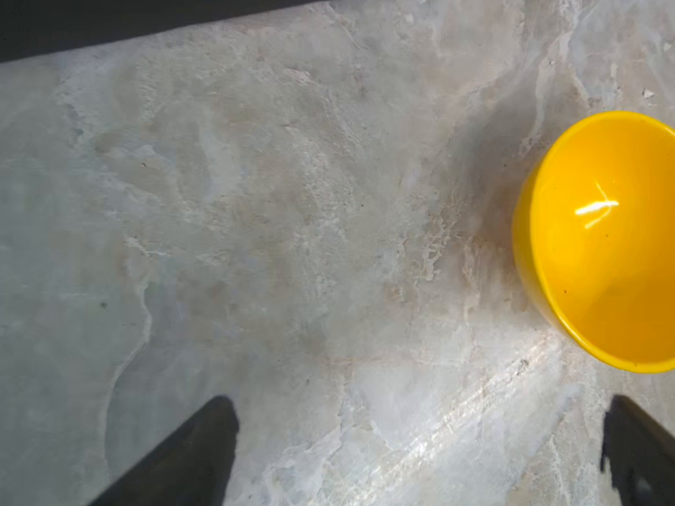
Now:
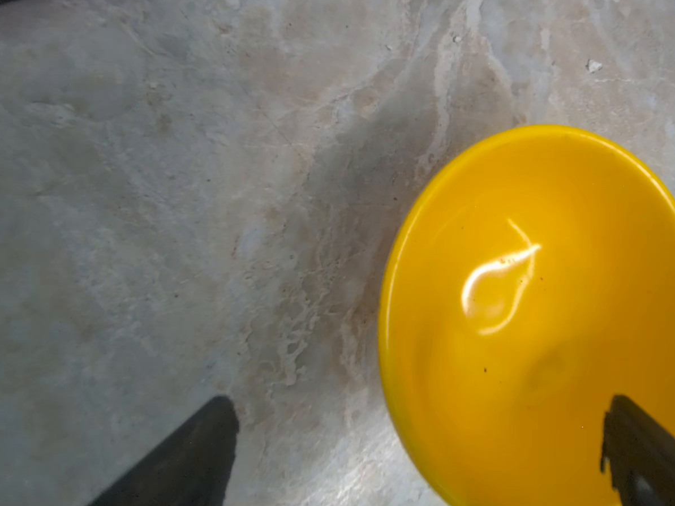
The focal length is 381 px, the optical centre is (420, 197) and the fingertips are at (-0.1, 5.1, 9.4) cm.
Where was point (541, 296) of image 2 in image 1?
[608, 243]
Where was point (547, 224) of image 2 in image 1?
[619, 187]
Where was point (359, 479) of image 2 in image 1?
[470, 357]
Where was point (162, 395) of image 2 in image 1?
[348, 270]
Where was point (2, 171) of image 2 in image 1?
[267, 108]
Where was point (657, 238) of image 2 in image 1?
out of view
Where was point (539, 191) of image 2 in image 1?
[618, 161]
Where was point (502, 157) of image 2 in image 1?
[597, 131]
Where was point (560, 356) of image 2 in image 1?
[617, 288]
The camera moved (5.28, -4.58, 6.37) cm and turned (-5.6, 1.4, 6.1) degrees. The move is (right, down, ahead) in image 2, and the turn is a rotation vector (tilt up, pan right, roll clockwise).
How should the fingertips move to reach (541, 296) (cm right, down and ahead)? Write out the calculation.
Match in image 1: (608, 243)
Lens distortion: small
Corrected for the turn = (608, 243) rotated by (5.6, -1.4, -6.1) degrees = (598, 186)
Disparity in y = 186 − 296 = -110 px
Pixels from centre = 186 − 197 = -11 px
Depth = (focal length × move down − pixels from centre × move ahead) / disparity = (381 × (-4.58) − (-11) × 6.37) / (-110) = (-1744.98 − (-70.07)) / (-110) = -1674.91 / (-110) = 15.2 cm
Right of the camera ≈ 4.8 cm
Down from the camera ≈ 3.7 cm
Offset = (right, down, depth) − fingertips = (4.8, 3.7, 15.2) − (-0.1, 5.1, 9.4) = (4.9, -1.4, 5.8) cm
Would closing now pinch that exact spot? no
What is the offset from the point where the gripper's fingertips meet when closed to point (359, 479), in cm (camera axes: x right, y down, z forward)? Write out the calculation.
Match in image 1: (470, 357)
Lens distortion: small
Corrected for the turn = (470, 357) rotated by (5.6, -1.4, -6.1) degrees = (473, 309)
Disparity in y = 309 − 479 = -170 px
Pixels from centre = 309 − 197 = 112 px
Depth = (focal length × move down − pixels from centre × move ahead) / disparity = (381 × (-4.58) − 112 × 6.37) / (-170) = (-1744.98 − 713.44) / (-170) = -2458.42 / (-170) = 14.5 cm
Right of the camera ≈ -2.3 cm
Down from the camera ≈ 10.1 cm
Offset = (right, down, depth) − fingertips = (-2.3, 10.1, 14.5) − (-0.1, 5.1, 9.4) = (-2.2, 5.0, 5.1) cm
Would closing now pinch that exact spot? no
